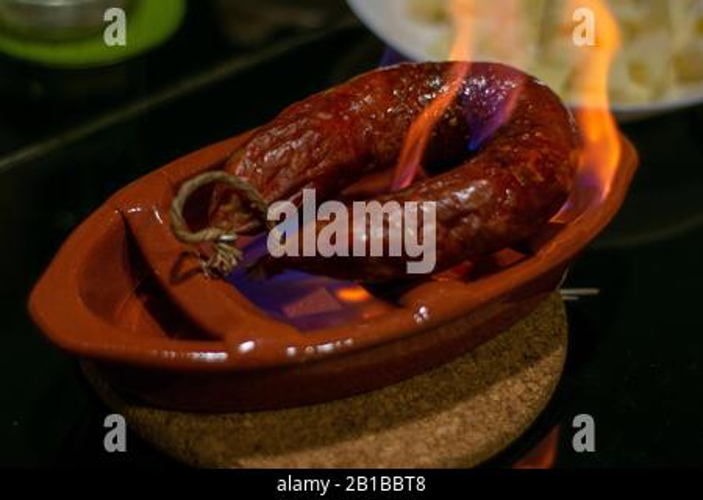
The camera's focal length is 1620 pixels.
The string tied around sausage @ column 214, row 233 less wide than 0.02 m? no
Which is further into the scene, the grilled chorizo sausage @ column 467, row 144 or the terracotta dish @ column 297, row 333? the grilled chorizo sausage
